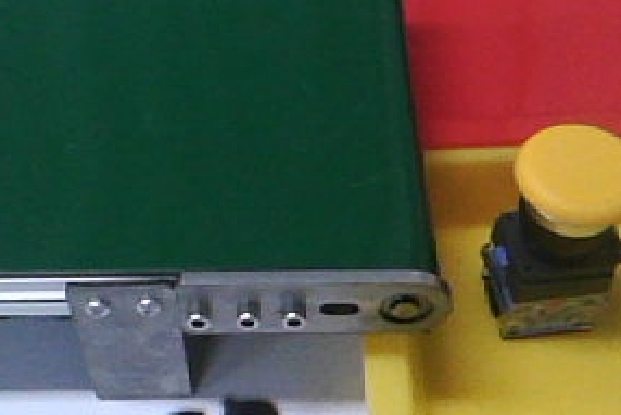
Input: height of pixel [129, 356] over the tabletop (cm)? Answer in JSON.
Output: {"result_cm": 2.9}
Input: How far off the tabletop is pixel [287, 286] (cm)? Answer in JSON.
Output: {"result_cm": 7.0}
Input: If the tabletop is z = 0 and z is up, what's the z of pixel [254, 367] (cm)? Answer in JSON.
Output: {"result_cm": 0.0}
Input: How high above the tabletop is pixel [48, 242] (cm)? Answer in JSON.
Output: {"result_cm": 7.0}
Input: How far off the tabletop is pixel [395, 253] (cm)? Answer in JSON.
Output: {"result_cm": 7.1}
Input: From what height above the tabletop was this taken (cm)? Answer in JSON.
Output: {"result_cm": 33.1}
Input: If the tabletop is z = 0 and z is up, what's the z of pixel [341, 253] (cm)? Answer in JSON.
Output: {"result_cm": 7.1}
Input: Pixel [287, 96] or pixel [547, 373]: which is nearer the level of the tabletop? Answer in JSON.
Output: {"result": "pixel [547, 373]"}
